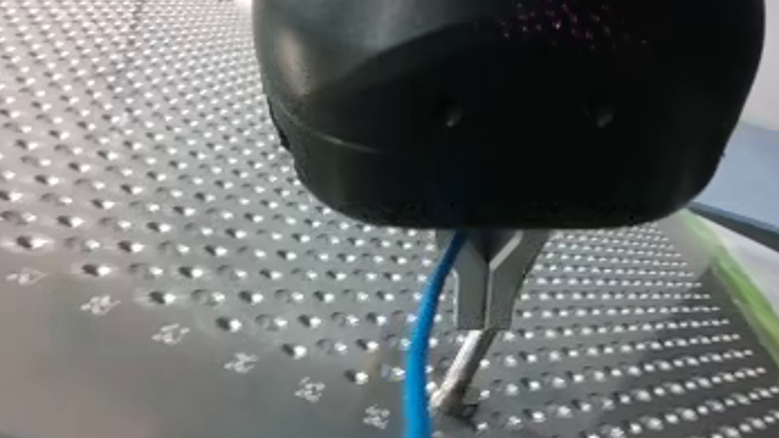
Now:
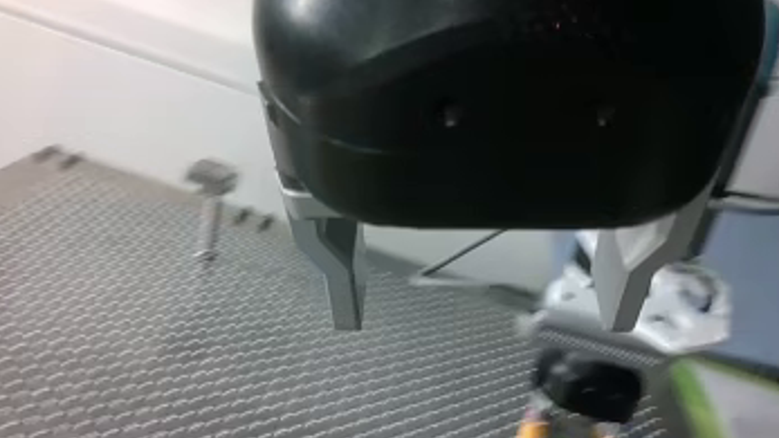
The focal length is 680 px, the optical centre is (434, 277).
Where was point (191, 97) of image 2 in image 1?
out of view
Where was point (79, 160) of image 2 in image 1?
out of view
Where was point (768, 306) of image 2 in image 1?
out of view
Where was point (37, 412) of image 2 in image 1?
out of view
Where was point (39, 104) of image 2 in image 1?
out of view
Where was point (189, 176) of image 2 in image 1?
out of view
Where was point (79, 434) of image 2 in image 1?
out of view
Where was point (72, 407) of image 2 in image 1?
out of view
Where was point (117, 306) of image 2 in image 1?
out of view
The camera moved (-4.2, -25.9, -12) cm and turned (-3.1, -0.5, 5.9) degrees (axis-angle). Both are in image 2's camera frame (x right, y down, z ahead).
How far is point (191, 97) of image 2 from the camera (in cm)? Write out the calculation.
Match in image 1: out of view, so can't triangulate
Estimated depth ≈ 90.1 cm
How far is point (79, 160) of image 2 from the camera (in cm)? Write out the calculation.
Match in image 1: out of view, so can't triangulate
Estimated depth ≈ 83.9 cm
